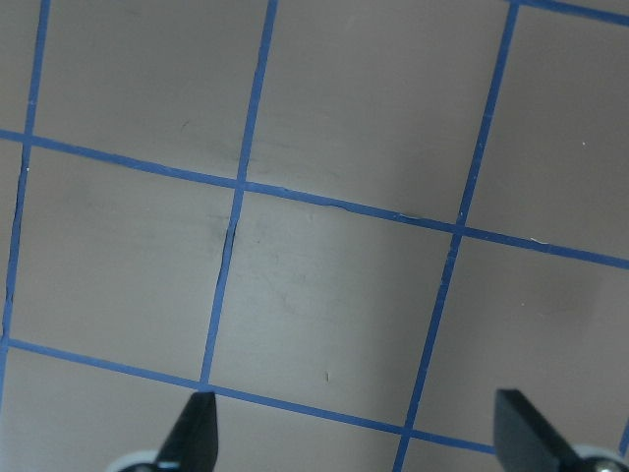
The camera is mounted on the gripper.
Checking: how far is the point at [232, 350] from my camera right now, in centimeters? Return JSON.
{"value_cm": 51.8}
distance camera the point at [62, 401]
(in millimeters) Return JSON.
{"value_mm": 538}
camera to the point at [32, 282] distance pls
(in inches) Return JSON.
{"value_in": 20.5}
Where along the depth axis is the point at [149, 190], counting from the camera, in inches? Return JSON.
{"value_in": 19.6}
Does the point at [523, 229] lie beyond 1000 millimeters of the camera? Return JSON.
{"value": false}
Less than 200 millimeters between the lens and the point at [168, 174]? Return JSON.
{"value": false}
